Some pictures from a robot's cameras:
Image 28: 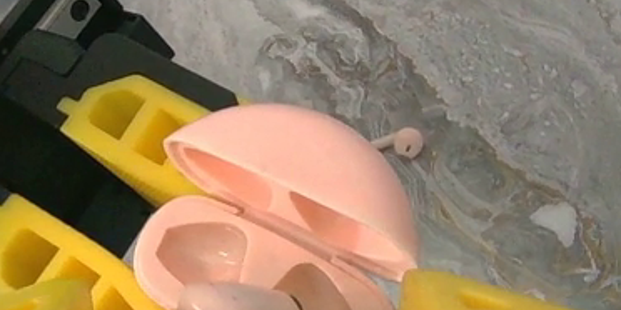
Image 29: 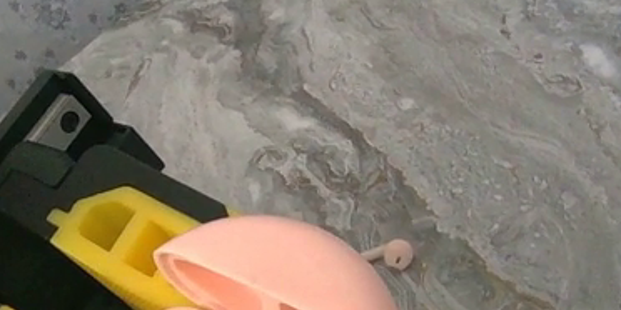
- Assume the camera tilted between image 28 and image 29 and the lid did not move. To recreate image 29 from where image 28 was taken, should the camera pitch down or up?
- Up.
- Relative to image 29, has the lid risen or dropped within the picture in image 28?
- Risen.
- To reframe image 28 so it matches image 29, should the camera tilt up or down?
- Up.
